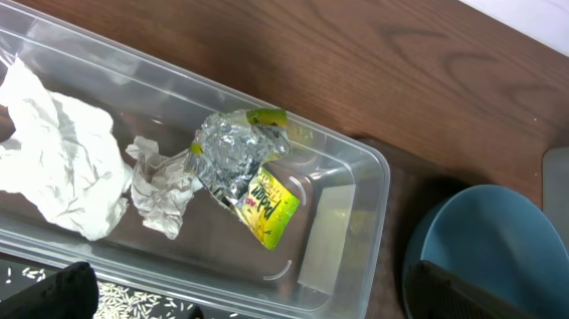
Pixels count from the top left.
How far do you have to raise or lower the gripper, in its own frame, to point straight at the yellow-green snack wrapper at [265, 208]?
Move the gripper 3.7in down.
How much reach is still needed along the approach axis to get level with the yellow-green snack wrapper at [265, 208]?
Still 7.0in.
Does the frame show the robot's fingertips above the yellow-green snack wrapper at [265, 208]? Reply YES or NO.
NO.
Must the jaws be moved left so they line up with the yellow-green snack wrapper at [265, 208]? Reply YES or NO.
NO
